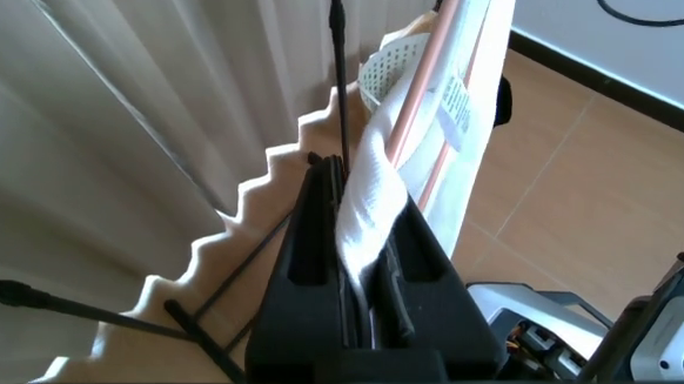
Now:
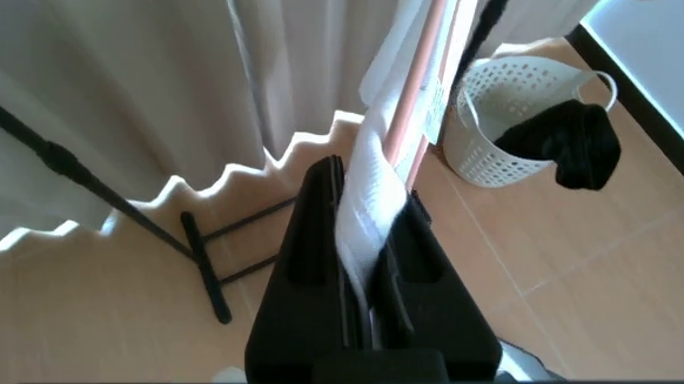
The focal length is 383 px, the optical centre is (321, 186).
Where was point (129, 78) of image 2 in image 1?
[58, 198]
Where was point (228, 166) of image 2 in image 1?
[194, 243]
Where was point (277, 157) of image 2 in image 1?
[233, 214]
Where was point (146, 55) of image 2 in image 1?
[65, 173]
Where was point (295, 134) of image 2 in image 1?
[240, 186]
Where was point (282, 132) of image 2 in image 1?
[226, 190]
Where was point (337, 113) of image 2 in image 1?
[268, 151]
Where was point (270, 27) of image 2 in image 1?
[167, 104]
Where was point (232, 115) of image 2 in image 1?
[170, 193]
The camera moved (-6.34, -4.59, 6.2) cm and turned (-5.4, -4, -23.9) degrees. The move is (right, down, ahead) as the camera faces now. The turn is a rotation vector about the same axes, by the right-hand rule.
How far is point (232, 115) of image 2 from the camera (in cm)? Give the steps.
Same point in image 1: (170, 193)
Lens distortion: small
With the camera's turn undone = (170, 193) rotated by (5.4, 4, 23.9) degrees = (215, 103)
Shift in x = 215 - 232 = -17 px
Pixels from centre = 215 - 321 = -106 px
Depth = (focal length * move right - pixels from centre * move ahead) / shift = (383 * (-6.34) - (-106) * 6.2) / (-17) = (-2428.22 - (-657.2)) / (-17) = -1771.02 / (-17) = 104.2 cm
